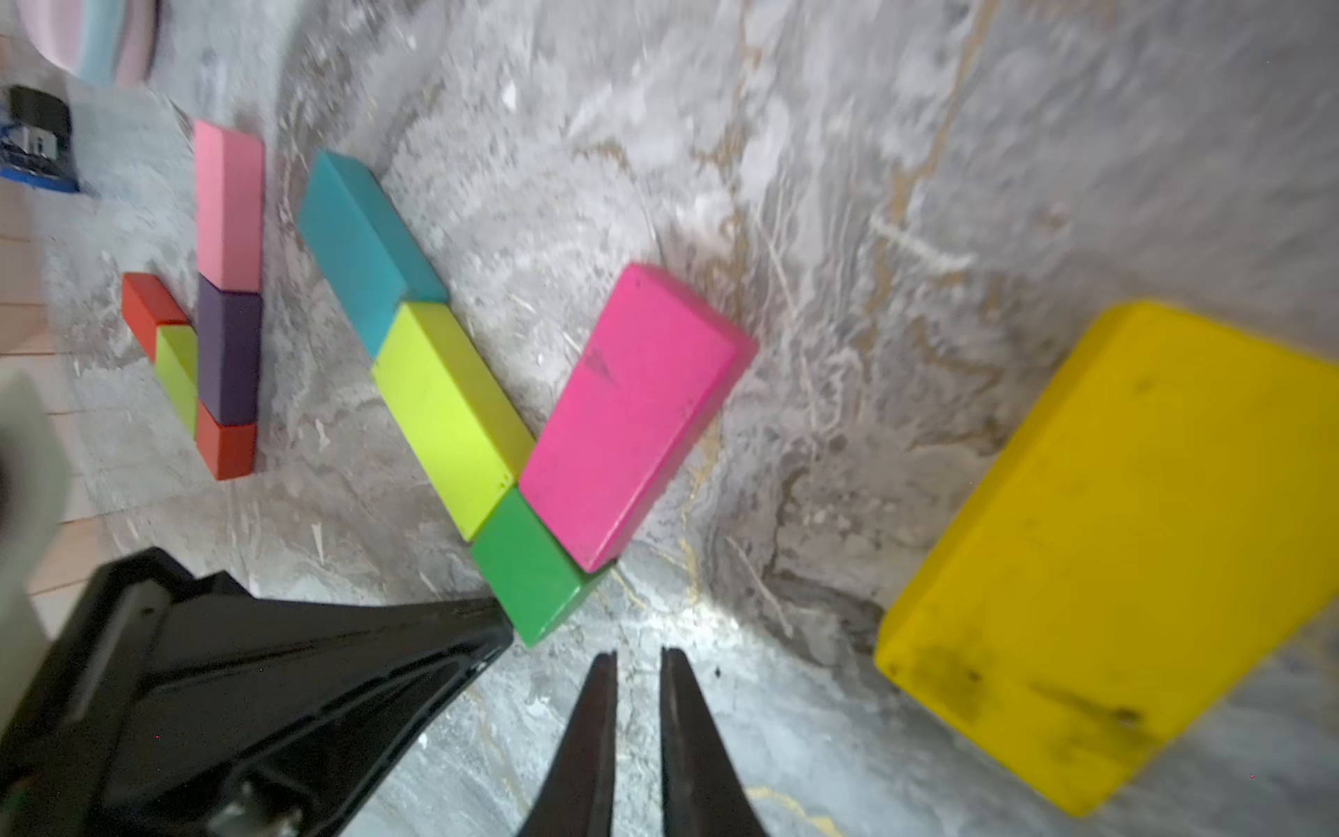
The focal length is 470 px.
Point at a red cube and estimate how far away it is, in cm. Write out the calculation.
Position in the image: (226, 448)
Edges: (195, 440), (255, 443)
Span in the image = sqrt((255 - 195)^2 + (443 - 440)^2) = 60 px
Actual span ≈ 3.2 cm
Distance = focal length * actual span / span in the image = 470 * 3.2 / 60 = 25.1 cm
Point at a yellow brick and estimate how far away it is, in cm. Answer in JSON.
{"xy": [1117, 543], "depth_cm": 6.0}
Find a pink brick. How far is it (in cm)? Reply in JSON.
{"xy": [228, 202], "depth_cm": 19.5}
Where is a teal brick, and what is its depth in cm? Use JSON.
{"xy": [362, 247], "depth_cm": 14.2}
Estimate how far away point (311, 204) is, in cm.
15.4
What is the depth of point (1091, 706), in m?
0.063
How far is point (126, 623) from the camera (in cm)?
11.3
